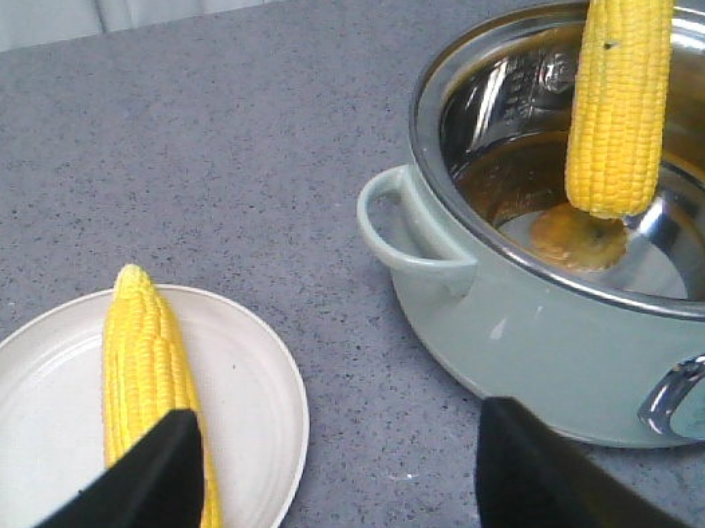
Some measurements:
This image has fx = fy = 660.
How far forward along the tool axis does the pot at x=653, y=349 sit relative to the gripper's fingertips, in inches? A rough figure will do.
~6 inches
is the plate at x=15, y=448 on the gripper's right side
no
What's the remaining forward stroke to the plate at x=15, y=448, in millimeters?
~210 millimeters
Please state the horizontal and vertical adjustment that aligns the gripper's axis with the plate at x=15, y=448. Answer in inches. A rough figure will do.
7 inches to the left and 6 inches down
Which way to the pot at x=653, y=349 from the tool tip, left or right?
right
